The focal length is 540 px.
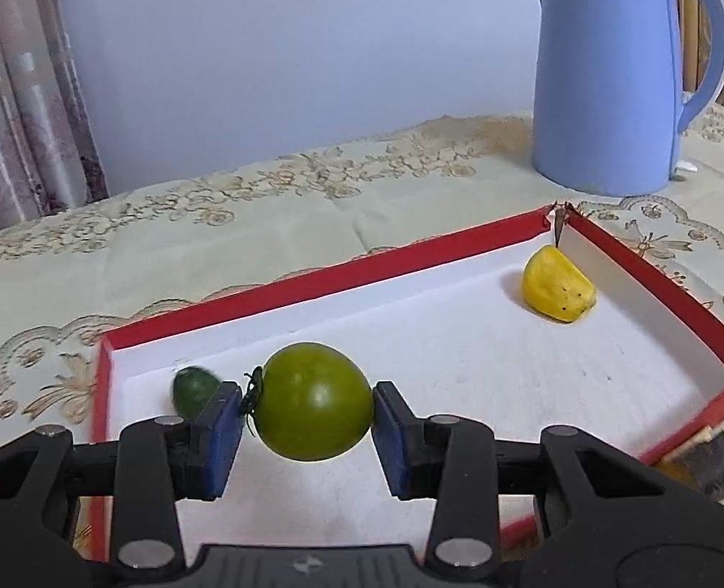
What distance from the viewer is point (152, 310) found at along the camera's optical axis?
0.368 meters

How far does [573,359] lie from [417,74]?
98.0 centimetres

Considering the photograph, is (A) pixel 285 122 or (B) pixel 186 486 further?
(A) pixel 285 122

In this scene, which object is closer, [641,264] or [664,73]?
[641,264]

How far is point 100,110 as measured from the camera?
44.81 inches

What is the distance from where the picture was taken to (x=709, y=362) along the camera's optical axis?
0.256 metres

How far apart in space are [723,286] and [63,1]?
1.329m

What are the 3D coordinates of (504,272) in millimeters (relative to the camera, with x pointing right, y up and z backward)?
(98, 14, -362)

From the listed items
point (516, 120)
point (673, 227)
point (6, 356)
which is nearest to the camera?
point (6, 356)

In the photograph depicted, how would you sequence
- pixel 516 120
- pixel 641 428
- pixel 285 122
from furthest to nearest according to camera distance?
pixel 285 122 → pixel 516 120 → pixel 641 428

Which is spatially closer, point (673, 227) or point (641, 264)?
point (641, 264)

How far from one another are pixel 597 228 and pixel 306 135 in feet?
3.121

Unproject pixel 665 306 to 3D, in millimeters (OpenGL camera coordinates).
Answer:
(182, -10, -288)

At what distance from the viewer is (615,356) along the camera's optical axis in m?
0.287

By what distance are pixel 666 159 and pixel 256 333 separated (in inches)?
16.37

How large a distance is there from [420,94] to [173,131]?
1.899ft

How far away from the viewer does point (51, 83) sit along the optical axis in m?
0.887

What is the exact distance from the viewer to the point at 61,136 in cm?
93.1

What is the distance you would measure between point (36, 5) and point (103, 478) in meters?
1.114

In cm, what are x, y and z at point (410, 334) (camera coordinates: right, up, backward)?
(2.9, -2.4, -32.1)

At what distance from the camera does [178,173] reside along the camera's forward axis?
1229 mm

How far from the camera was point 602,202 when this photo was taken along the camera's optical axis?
0.452 m

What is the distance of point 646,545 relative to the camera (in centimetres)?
6.0
